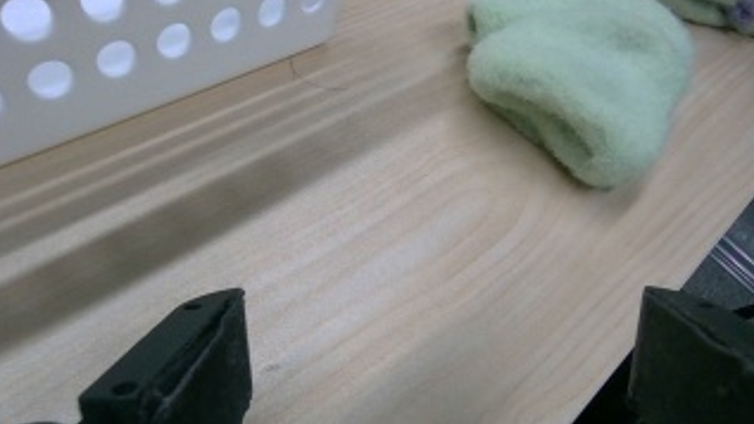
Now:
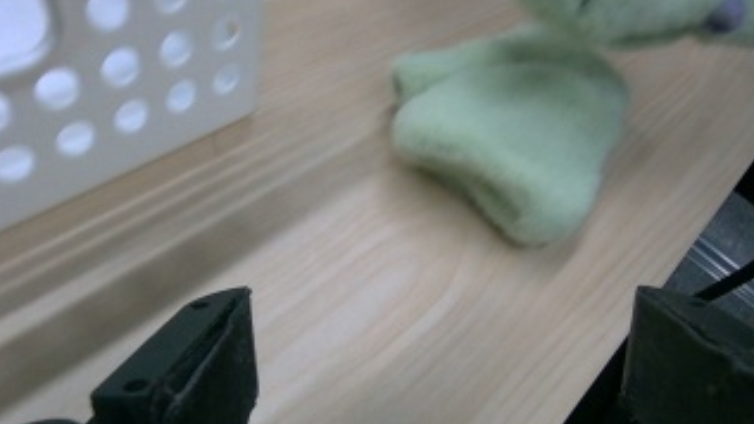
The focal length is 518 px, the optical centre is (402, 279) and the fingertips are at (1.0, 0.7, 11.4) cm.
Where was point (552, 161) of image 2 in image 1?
[627, 103]
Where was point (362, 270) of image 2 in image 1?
[436, 198]
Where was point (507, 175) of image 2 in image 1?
[585, 112]
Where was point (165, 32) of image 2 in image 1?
out of view
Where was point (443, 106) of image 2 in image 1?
[524, 41]
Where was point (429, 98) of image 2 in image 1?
[509, 34]
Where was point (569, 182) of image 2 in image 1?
[642, 125]
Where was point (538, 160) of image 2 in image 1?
[614, 101]
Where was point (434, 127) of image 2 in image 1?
[514, 61]
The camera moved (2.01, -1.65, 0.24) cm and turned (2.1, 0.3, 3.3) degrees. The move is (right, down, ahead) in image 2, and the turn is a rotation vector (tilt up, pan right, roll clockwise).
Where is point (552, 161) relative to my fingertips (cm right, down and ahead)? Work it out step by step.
Same point in image 1: (627, 103)
Lens distortion: small
Without the rotation = (627, 103) rotated by (-2.1, -0.3, -3.3) degrees = (611, 112)
Shift in x = 611 - 552 = 59 px
Pixels from centre = 611 - 402 = 209 px
Depth = (focal length * move right - pixels from centre * move ahead) / shift = (518 * 2.01 - 209 * 0.24) / 59 = (1041.18 - 50.16) / 59 = 991.02 / 59 = 16.8 cm
Right of the camera = (x - centre x) * depth / focal length = (552 - 402) * 16.8 / 518 = 4.9 cm
Down from the camera = (y - centre y) * depth / focal length = (161 - 279) * 16.8 / 518 = -3.8 cm
Offset = (right, down, depth) - fingertips = (4.9, -3.8, 16.8) - (1.0, 0.7, 11.4) = (3.9, -4.5, 5.4) cm
Between the fingers? no
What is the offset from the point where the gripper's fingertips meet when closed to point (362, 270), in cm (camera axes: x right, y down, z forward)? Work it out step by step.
Same point in image 1: (436, 198)
Lens distortion: small
Without the rotation = (436, 198) rotated by (-2.1, -0.3, -3.3) degrees = (429, 216)
Shift in x = 429 - 362 = 67 px
Pixels from centre = 429 - 402 = 27 px
Depth = (focal length * move right - pixels from centre * move ahead) / shift = (518 * 2.01 - 27 * 0.24) / 67 = (1041.18 - 6.48) / 67 = 1034.7 / 67 = 15.4 cm
Right of the camera = (x - centre x) * depth / focal length = (362 - 402) * 15.4 / 518 = -1.2 cm
Down from the camera = (y - centre y) * depth / focal length = (270 - 279) * 15.4 / 518 = -0.3 cm
Offset = (right, down, depth) - fingertips = (-1.2, -0.3, 15.4) - (1.0, 0.7, 11.4) = (-2.2, -1.0, 4.0) cm
Between the fingers? no
